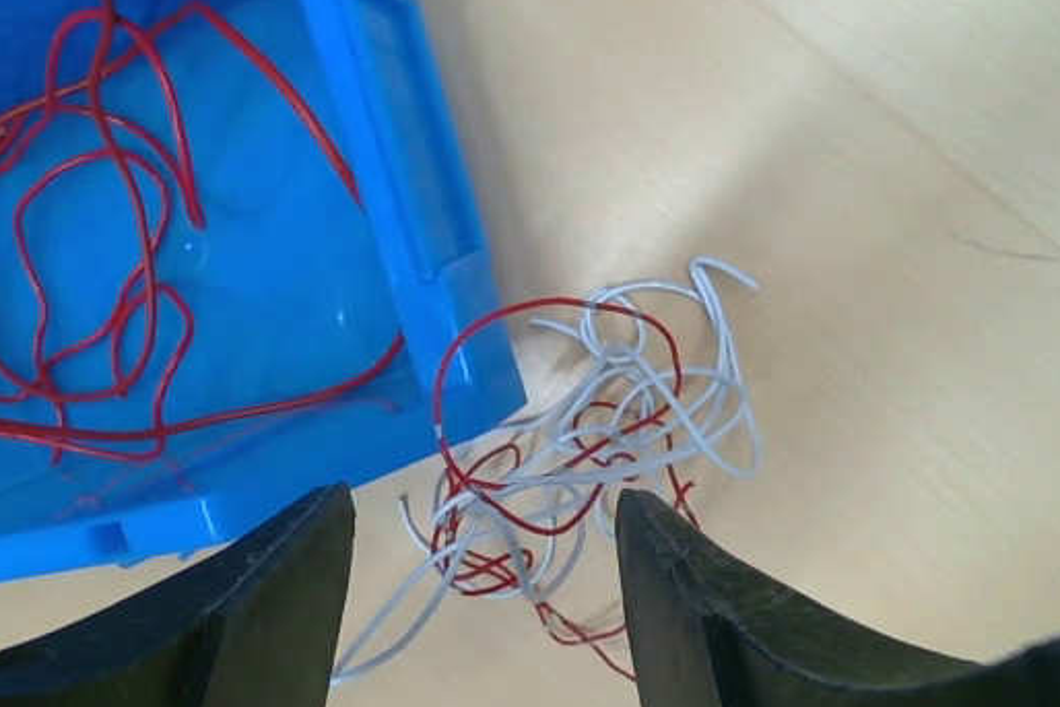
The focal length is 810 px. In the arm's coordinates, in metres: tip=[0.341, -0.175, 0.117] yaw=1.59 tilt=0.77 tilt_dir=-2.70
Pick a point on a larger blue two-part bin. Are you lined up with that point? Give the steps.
Larger blue two-part bin: at (304, 283)
Going straight down, the gripper lands at: (616, 404)
Offset right in the image: about -0.102 m
Offset up in the image: about 0.035 m
Image right, in the arm's axes = (cos(yaw), sin(yaw)) = (cos(1.59), sin(1.59)) = (-0.019, 1.000)
Image up, in the arm's axes = (-sin(yaw), cos(yaw)) = (-1.000, -0.019)
Move = offset right * image right + offset up * image up = -0.102 * (-0.019, 1.000) + 0.035 * (-1.000, -0.019) = (-0.033, -0.103) m
Target = tip + move = (0.341, -0.175) + (-0.033, -0.103) = (0.308, -0.278) m
Length of the move = sqrt((-0.033)^2 + (-0.103)^2) = 0.108 m
Lined up (within 0.02 m)? 0.108 >= 0.02, so no
